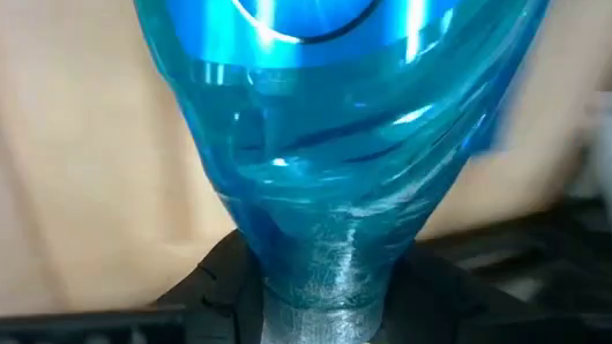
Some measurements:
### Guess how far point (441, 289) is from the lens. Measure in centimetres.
Approx. 6.9 centimetres.

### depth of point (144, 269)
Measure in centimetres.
Approx. 20.4 centimetres.

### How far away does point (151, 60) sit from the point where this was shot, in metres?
Approx. 0.147 metres.

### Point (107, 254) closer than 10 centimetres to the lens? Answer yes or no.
No.

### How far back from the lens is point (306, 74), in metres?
Approx. 0.064 metres.

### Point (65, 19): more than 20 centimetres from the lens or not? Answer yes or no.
No.

